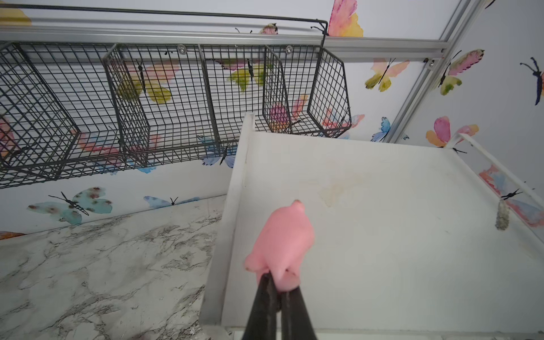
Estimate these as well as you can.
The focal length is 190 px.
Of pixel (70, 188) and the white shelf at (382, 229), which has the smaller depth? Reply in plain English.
Looking at pixel (70, 188) and the white shelf at (382, 229), what sits nearer the lens is the white shelf at (382, 229).
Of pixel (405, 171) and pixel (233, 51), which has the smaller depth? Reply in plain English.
Looking at pixel (405, 171) and pixel (233, 51), what sits nearer the lens is pixel (405, 171).
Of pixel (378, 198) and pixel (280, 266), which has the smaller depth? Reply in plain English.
Looking at pixel (378, 198) and pixel (280, 266), what sits nearer the lens is pixel (280, 266).
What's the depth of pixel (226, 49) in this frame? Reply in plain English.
The distance between the camera and pixel (226, 49) comes out to 32.5 cm.
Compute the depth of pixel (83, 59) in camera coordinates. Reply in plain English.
The z-distance from the camera to pixel (83, 59) is 28.1 cm.
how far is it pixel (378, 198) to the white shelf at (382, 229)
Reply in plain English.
The segment joining pixel (378, 198) and the white shelf at (382, 229) has a length of 3.4 cm.
